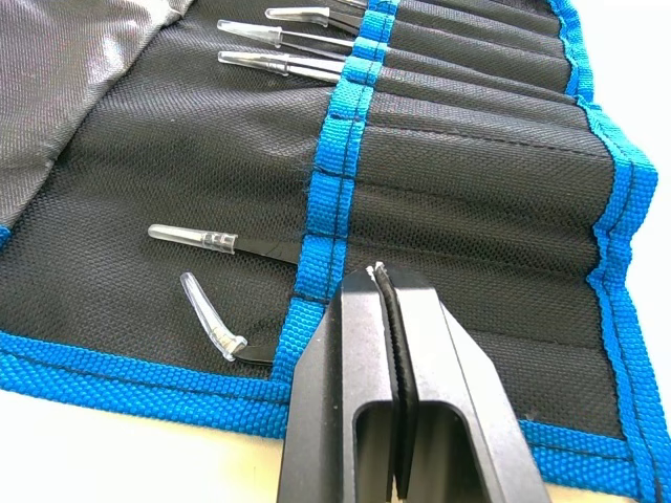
Distance of the surface at (560, 68) from the lens? Use a full sentence.

From where the picture was taken, the surface at (560, 68) is about 15.4 cm away.

what's the real distance the surface at (50, 434) to the surface at (560, 68)
Use a full sentence.

The Euclidean distance from the surface at (50, 434) to the surface at (560, 68) measures 19.4 cm.

Distance of the surface at (523, 27) from the lens? Use a full sentence.

The distance between the lens and the surface at (523, 27) is 17.5 cm.

ok so the surface at (413, 96) and the surface at (50, 434), which one is further away from the camera in this shot
Use a full sentence.

Of the surface at (413, 96) and the surface at (50, 434), the one with the larger depth is the surface at (413, 96).

From where this photo was taken, how far away is the surface at (268, 75)? Use a full sentence.

The z-distance from the camera to the surface at (268, 75) is 14.0 cm.

Which is at less depth: the surface at (133, 102) or the surface at (177, 465)? Use a full sentence.

From the camera's viewpoint, the closer of the surface at (133, 102) and the surface at (177, 465) is the surface at (177, 465).

